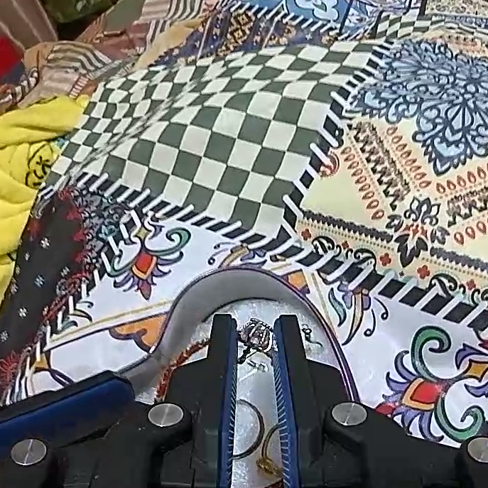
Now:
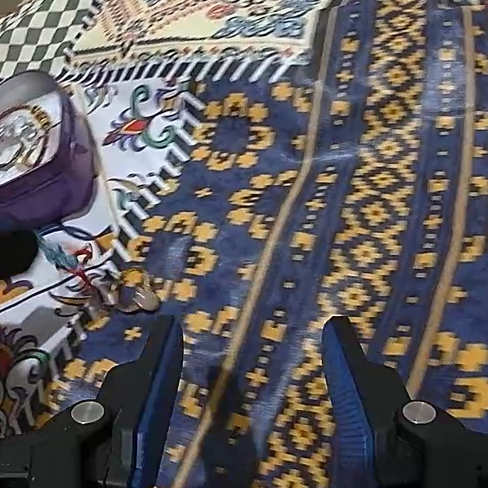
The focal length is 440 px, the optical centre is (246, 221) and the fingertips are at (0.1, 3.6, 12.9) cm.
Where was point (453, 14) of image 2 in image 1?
out of view
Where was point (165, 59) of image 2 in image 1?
[484, 302]
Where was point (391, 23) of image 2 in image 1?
out of view
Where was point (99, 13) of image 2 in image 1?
[339, 148]
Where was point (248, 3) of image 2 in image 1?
out of view
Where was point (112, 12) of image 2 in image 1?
[368, 157]
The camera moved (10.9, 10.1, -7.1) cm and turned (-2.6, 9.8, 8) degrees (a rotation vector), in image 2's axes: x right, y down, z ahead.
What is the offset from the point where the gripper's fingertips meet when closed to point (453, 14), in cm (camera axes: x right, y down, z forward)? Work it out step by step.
Same point in image 1: out of view, so can't triangulate
Depth: about 18.4 cm
Right of the camera: about 10.4 cm
Down from the camera: about -10.3 cm
Offset = (right, down, depth) - fingertips = (10.4, -10.3, 18.4) - (0.1, 3.6, 12.9) = (10.3, -13.9, 5.5) cm
Would the fingertips close on that exact spot? no
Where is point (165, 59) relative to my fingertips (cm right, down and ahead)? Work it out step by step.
Same point in image 1: (484, 302)
Lens distortion: too large to triangulate
Depth: about 22.7 cm
Right of the camera: about -4.4 cm
Down from the camera: about -8.9 cm
Offset = (right, down, depth) - fingertips = (-4.4, -8.9, 22.7) - (0.1, 3.6, 12.9) = (-4.5, -12.5, 9.8) cm
Would the fingertips close on that exact spot? no
